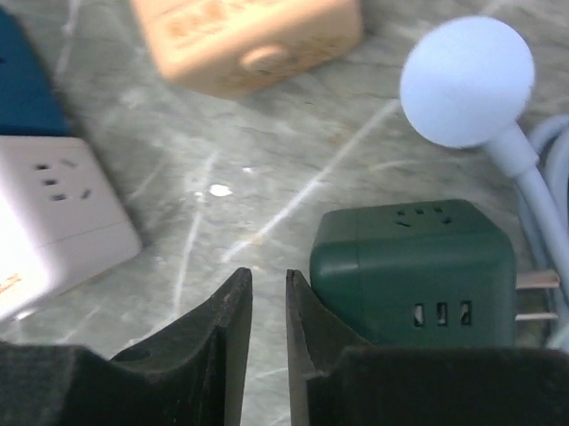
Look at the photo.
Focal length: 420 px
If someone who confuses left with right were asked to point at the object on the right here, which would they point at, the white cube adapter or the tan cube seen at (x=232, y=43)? the white cube adapter
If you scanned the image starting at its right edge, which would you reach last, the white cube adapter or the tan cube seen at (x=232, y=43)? the white cube adapter
